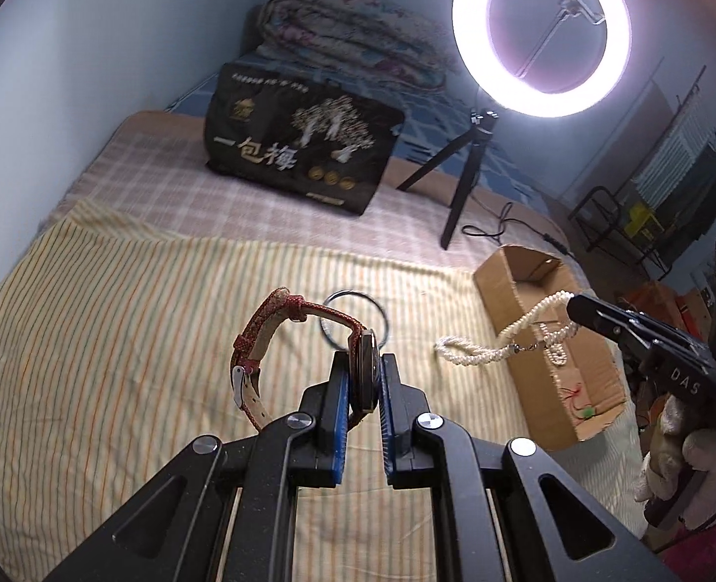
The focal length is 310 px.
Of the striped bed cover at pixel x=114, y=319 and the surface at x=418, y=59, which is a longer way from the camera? surface at x=418, y=59
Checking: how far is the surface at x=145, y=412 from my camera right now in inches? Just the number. 7.1
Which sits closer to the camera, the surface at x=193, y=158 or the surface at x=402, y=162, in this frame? surface at x=193, y=158
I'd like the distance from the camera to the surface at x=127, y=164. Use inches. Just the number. 12.1
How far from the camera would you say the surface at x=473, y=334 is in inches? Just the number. 13.4
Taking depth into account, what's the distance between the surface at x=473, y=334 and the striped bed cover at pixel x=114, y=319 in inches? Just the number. 14.9
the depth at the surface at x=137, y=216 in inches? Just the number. 10.8
